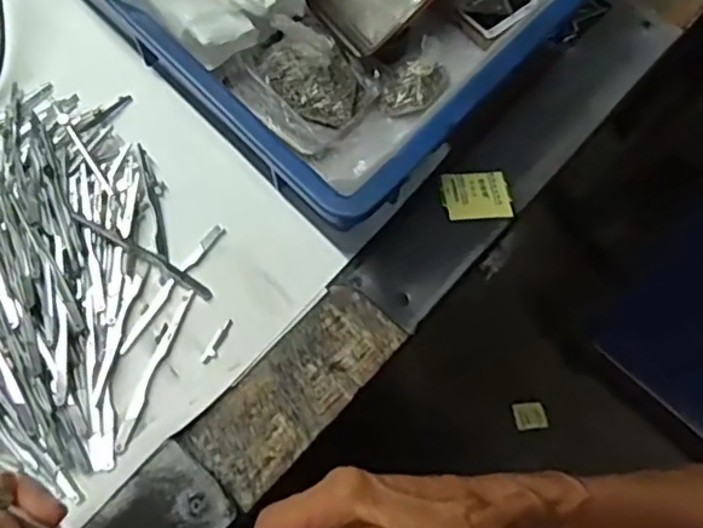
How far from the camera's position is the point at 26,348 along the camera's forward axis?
1.312 feet

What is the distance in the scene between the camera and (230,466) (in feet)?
1.336

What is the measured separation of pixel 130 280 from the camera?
438 millimetres

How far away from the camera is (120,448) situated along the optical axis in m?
0.400

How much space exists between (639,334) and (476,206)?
0.766m

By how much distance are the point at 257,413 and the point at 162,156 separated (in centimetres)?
19.2

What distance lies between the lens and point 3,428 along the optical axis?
1.283ft

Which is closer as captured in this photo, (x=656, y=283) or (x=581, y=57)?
(x=581, y=57)

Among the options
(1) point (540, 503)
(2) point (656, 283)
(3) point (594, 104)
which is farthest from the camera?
(2) point (656, 283)

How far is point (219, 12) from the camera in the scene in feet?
1.505

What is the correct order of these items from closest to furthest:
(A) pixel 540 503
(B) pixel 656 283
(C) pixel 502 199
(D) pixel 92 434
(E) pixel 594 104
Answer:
(A) pixel 540 503
(D) pixel 92 434
(C) pixel 502 199
(E) pixel 594 104
(B) pixel 656 283

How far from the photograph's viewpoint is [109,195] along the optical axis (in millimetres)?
446

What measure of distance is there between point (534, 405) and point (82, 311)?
87.5 centimetres

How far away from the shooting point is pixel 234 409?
41.7 centimetres

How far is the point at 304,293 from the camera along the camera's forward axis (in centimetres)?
45.0

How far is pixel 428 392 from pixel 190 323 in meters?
0.766

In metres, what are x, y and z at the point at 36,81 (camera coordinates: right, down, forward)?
(-0.252, -0.143, 0.500)

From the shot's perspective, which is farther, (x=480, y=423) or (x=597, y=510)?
(x=480, y=423)

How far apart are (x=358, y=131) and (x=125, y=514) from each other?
0.283m

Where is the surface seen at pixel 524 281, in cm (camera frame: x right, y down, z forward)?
(27.5, 2.1, 120.1)

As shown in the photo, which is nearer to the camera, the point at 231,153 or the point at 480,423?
the point at 231,153

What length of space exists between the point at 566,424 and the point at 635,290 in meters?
0.231

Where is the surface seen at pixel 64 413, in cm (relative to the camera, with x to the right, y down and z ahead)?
(-17.0, 8.7, 39.8)
